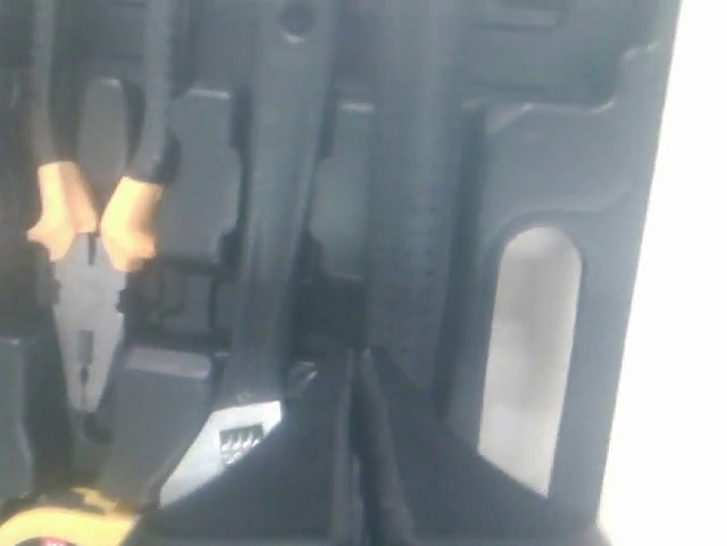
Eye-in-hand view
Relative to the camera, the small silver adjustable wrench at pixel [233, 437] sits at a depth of 7.1 in.
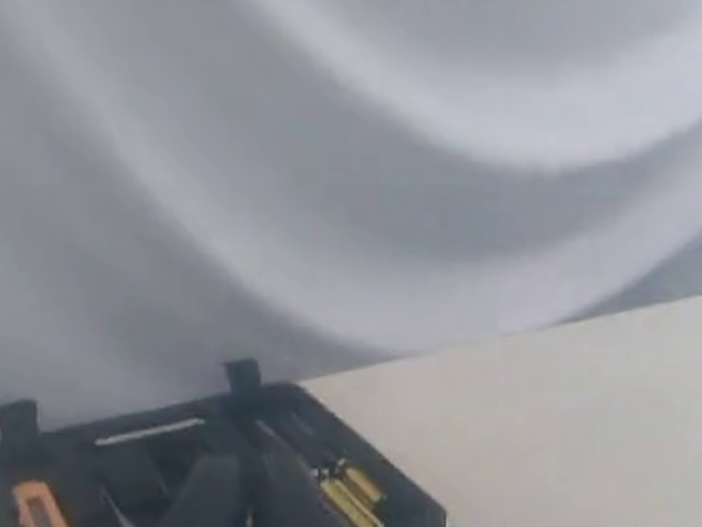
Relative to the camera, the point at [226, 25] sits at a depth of 40.3 in.
